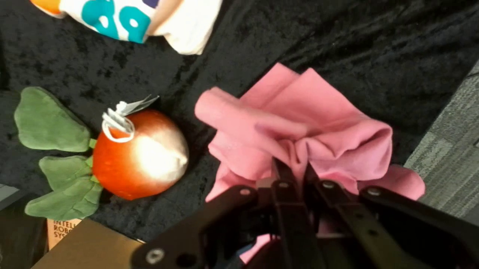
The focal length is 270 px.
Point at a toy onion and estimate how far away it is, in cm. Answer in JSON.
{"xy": [140, 158], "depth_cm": 21.5}
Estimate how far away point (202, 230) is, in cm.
9.5
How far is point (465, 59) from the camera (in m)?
0.22
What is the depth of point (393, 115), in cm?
24.2
